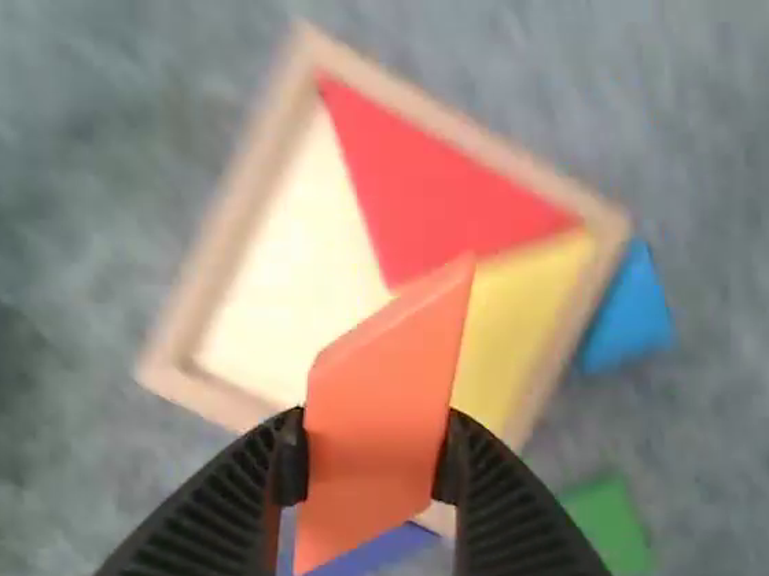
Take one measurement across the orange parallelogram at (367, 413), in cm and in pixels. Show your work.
Real size ~ 2.8 cm
Opposite edges: (305, 402), (444, 427)
Size in the image = sqrt((444 - 305)**2 + (427 - 402)**2) = 141 px
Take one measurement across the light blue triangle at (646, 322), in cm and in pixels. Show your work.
Real size ~ 2.5 cm
Opposite edges: (603, 301), (672, 334)
Size in the image = sqrt((672 - 603)**2 + (334 - 301)**2) = 76 px
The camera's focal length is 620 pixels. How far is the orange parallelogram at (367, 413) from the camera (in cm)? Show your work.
Depth = focal length * real size / size in the image = 620 * 2.8 / 141 = 12.3 cm
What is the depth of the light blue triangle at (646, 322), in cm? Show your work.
Depth = focal length * real size / size in the image = 620 * 2.5 / 76 = 20.4 cm
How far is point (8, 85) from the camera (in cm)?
19.8
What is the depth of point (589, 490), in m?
0.21
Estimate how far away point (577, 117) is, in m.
0.21
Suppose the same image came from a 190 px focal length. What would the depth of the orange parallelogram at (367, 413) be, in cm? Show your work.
Depth = focal length * real size / size in the image = 190 * 2.8 / 141 = 3.8 cm
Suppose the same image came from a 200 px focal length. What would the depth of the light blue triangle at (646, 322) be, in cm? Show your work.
Depth = focal length * real size / size in the image = 200 * 2.5 / 76 = 6.6 cm
